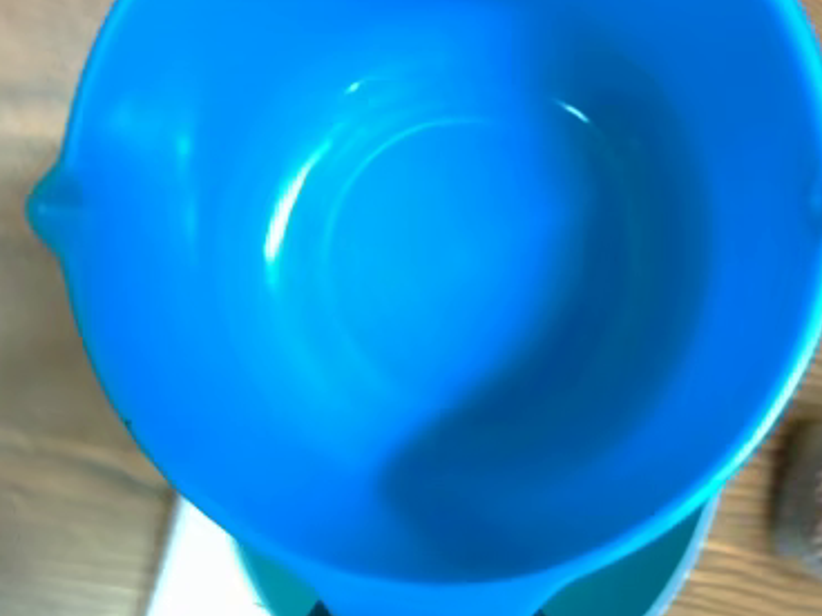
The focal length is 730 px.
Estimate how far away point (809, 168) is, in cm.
8.3
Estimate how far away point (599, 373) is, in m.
0.117
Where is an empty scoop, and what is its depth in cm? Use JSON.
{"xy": [441, 271], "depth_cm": 12.1}
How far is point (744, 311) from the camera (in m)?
0.095
